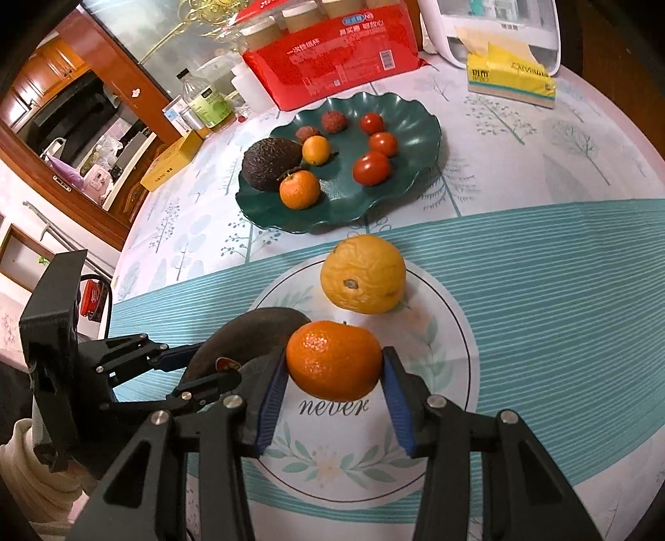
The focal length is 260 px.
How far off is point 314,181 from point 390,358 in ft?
0.59

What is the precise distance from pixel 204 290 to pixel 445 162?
0.961ft

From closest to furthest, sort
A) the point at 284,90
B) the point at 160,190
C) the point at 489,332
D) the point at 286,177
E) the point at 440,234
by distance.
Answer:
the point at 489,332 < the point at 440,234 < the point at 286,177 < the point at 284,90 < the point at 160,190

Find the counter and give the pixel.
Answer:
(560,257)

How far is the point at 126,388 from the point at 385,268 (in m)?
0.40

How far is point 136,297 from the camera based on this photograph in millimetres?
335

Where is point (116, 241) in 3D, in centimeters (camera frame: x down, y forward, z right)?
(-23.2, 94.4, -112.1)

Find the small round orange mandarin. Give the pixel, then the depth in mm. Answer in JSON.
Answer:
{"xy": [333, 359], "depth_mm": 104}

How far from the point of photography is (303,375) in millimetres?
107

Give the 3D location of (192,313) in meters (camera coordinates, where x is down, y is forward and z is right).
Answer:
(0.030, 0.257, -0.161)

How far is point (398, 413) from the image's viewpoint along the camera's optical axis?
0.08m

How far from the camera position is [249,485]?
0.516ft

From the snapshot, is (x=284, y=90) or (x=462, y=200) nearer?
(x=462, y=200)

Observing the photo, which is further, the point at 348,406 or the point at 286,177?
the point at 286,177

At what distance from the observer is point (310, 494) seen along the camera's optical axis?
0.14 metres

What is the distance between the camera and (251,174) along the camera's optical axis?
24.2 cm

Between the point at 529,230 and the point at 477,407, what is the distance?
143 millimetres

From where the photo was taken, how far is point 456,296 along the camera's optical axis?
165 millimetres

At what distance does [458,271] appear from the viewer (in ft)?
0.56
